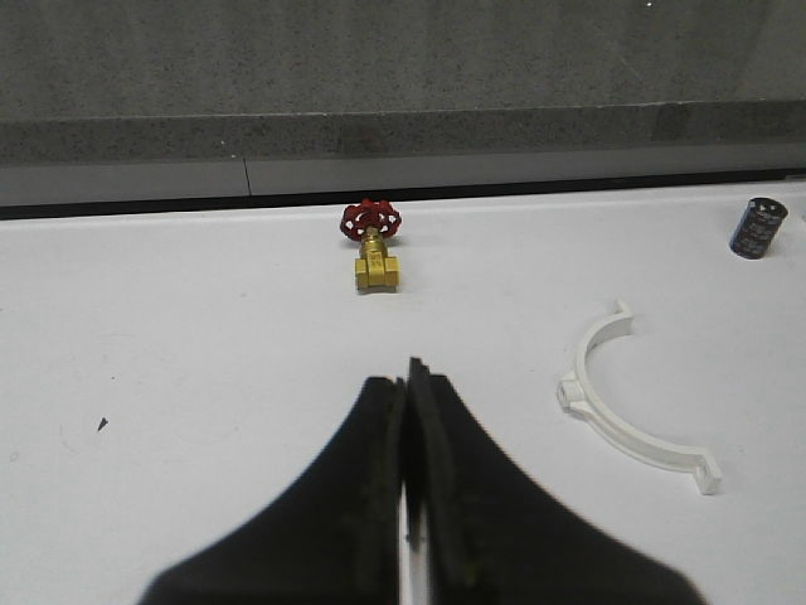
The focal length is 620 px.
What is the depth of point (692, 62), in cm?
60.0
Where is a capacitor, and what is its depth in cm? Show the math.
Position in the image: (762, 217)
Opposite edges: (744, 256), (772, 200)
Span in the image = sqrt((772 - 744)**2 + (256 - 200)**2) = 63 px
True span ~ 5.2 cm
Distance = focal length * true span / span in the image = 620 * 5.2 / 63 = 51.2 cm
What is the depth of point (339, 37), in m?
0.63
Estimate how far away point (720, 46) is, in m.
0.63
